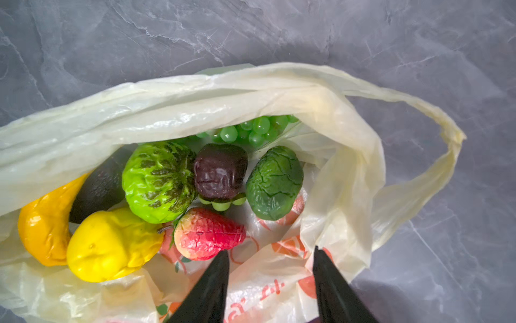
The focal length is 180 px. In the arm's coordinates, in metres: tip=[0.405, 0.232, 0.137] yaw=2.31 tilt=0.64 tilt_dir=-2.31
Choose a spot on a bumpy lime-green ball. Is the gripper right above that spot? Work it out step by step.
Bumpy lime-green ball: at (159, 182)
Where the gripper would land: (273, 220)
Gap right in the picture ≈ -0.097 m
Gap up in the picture ≈ 0.039 m
Picture right, in the arm's axes = (cos(yaw), sin(yaw)) = (cos(2.31), sin(2.31)) = (-0.674, 0.739)
Picture up, in the arm's axes = (-sin(yaw), cos(yaw)) = (-0.739, -0.674)
Move = gap right × picture right + gap up × picture up = -0.097 × (-0.674, 0.739) + 0.039 × (-0.739, -0.674) = (0.037, -0.098) m
Target = tip + move = (0.405, 0.232) + (0.037, -0.098) = (0.442, 0.134) m
Distance to move = √(0.037² + (-0.098)²) = 0.105 m
Lined up (within 0.02 m)? 0.105 ≥ 0.02, so no
